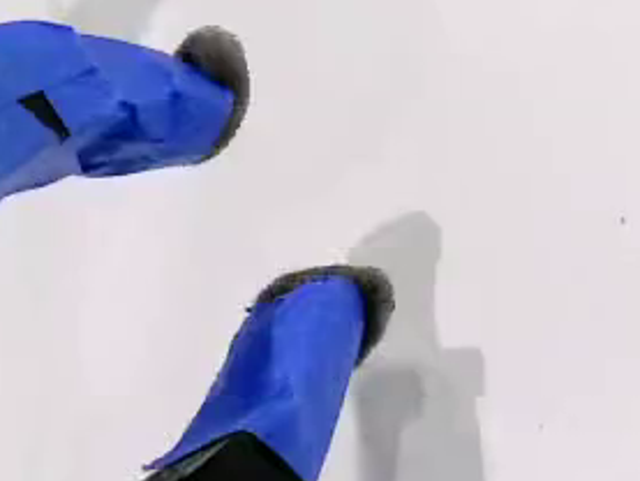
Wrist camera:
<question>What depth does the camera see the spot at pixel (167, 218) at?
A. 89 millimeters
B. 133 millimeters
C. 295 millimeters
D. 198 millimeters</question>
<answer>D. 198 millimeters</answer>
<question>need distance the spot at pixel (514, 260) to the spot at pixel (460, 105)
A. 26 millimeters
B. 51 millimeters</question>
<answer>A. 26 millimeters</answer>
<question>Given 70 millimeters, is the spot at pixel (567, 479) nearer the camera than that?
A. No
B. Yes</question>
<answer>A. No</answer>
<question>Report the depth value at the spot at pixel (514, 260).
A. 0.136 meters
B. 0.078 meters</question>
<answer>A. 0.136 meters</answer>
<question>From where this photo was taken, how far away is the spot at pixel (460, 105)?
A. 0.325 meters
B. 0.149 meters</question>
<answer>B. 0.149 meters</answer>
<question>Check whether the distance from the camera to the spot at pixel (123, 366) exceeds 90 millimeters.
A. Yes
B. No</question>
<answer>A. Yes</answer>
